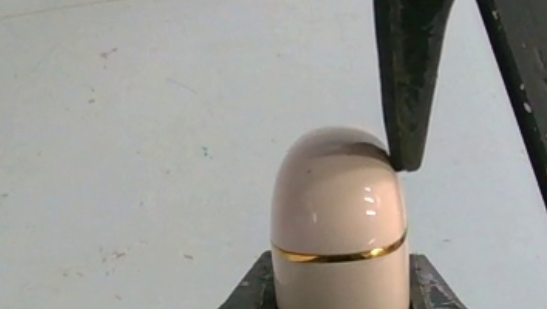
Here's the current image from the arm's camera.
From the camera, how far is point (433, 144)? 302 millimetres or so.
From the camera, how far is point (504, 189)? 291 millimetres or so.
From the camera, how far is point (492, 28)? 330 millimetres or so.
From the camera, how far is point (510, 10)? 331 millimetres or so.
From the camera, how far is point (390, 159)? 110 millimetres or so.
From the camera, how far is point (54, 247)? 285 millimetres or so.
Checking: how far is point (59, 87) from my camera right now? It's about 318 millimetres away.
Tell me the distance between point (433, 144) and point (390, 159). Straight line: 199 millimetres.
